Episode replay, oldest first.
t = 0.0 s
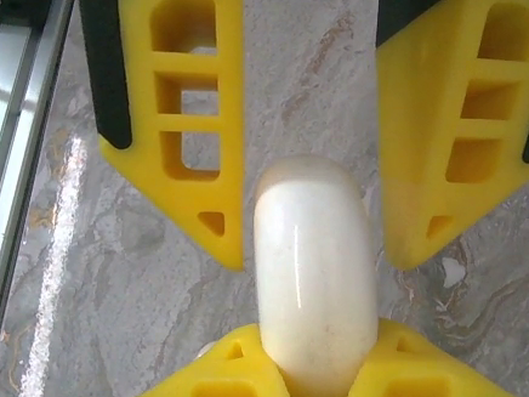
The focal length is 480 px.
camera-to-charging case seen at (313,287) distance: 73 mm
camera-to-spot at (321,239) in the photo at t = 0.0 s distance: 75 mm
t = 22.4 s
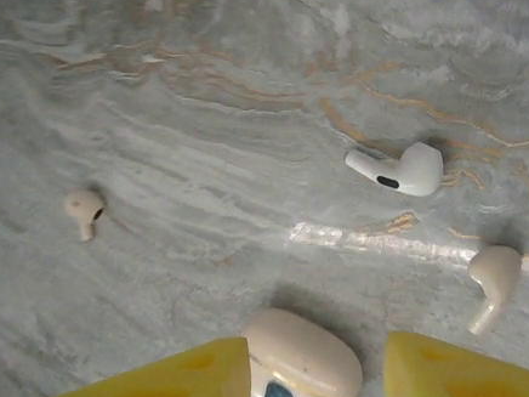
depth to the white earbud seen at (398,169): 144 mm
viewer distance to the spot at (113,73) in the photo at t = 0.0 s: 82 mm
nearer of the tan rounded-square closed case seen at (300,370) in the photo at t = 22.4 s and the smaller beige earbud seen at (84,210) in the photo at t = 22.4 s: the tan rounded-square closed case
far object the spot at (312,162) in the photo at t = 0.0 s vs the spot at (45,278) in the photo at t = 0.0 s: the spot at (45,278) in the photo at t = 0.0 s
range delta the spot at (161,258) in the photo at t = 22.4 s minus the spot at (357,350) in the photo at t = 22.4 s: 44 mm
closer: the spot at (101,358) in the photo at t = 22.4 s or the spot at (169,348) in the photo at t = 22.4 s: the spot at (169,348) in the photo at t = 22.4 s
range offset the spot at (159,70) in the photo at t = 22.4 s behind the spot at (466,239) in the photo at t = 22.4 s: 44 mm
